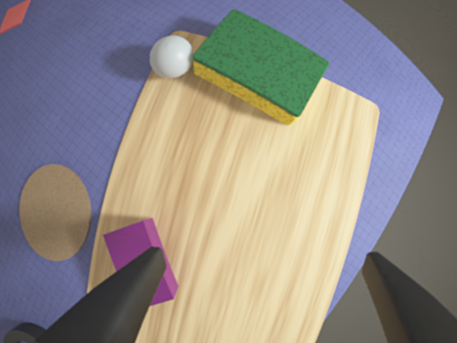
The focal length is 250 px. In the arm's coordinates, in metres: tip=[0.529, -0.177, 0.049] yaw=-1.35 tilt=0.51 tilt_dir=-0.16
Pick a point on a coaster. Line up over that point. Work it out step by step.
Coaster: pixel (55, 212)
Spot straight below the gripper: (240, 233)
Gap right in the image ~ -0.183 m
Gap up in the image ~ 0.014 m
Image right, in the arm's axes = (cos(yaw), sin(yaw)) = (cos(-1.35), sin(-1.35)) = (0.219, -0.976)
Image up, in the arm's axes = (-sin(yaw), cos(yaw)) = (0.976, 0.219)
Move = gap right * image right + gap up * image up = -0.183 * (0.219, -0.976) + 0.014 * (0.976, 0.219) = (-0.026, 0.182) m
New position = tip + move = (0.529, -0.177) + (-0.026, 0.182) = (0.503, 0.005) m
Distance to move = sqrt((-0.026)**2 + 0.182**2) = 0.184 m
Lined up before the move (within 0.02 m)? 0.184 >= 0.02, so no
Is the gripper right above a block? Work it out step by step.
Block: pixel (133, 245)
Spot straight below the gripper: (240, 233)
Gap right in the image ~ -0.087 m
Gap up in the image ~ -0.007 m
Image right, in the arm's axes = (cos(yaw), sin(yaw)) = (cos(-1.35), sin(-1.35)) = (0.219, -0.976)
Image up, in the arm's axes = (-sin(yaw), cos(yaw)) = (0.976, 0.219)
Move = gap right * image right + gap up * image up = -0.087 * (0.219, -0.976) + (-0.007) * (0.976, 0.219) = (-0.026, 0.083) m
New position = tip + move = (0.529, -0.177) + (-0.026, 0.083) = (0.503, -0.094) m
Distance to move = sqrt((-0.026)**2 + 0.083**2) = 0.087 m
Lined up (within 0.02 m)? 0.087 >= 0.02, so no
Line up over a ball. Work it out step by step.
Ball: pixel (171, 57)
Spot straight below the gripper: (240, 233)
Gap right in the image ~ -0.066 m
Gap up in the image ~ 0.145 m
Image right, in the arm's axes = (cos(yaw), sin(yaw)) = (cos(-1.35), sin(-1.35)) = (0.219, -0.976)
Image up, in the arm's axes = (-sin(yaw), cos(yaw)) = (0.976, 0.219)
Move = gap right * image right + gap up * image up = -0.066 * (0.219, -0.976) + 0.145 * (0.976, 0.219) = (0.127, 0.096) m
New position = tip + move = (0.529, -0.177) + (0.127, 0.096) = (0.656, -0.081) m
Distance to move = sqrt(0.127**2 + 0.096**2) = 0.159 m
Lined up before the move (within 0.02 m)? 0.159 >= 0.02, so no
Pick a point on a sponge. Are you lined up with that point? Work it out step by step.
Sponge: pixel (260, 65)
Spot straight below the gripper: (240, 233)
Gap right in the image ~ 0.010 m
Gap up in the image ~ 0.143 m
Image right, in the arm's axes = (cos(yaw), sin(yaw)) = (cos(-1.35), sin(-1.35)) = (0.219, -0.976)
Image up, in the arm's axes = (-sin(yaw), cos(yaw)) = (0.976, 0.219)
Move = gap right * image right + gap up * image up = 0.010 * (0.219, -0.976) + 0.143 * (0.976, 0.219) = (0.142, 0.022) m
New position = tip + move = (0.529, -0.177) + (0.142, 0.022) = (0.671, -0.155) m
Distance to move = sqrt(0.142**2 + 0.022**2) = 0.144 m
Lined up (within 0.02 m)? 0.144 >= 0.02, so no
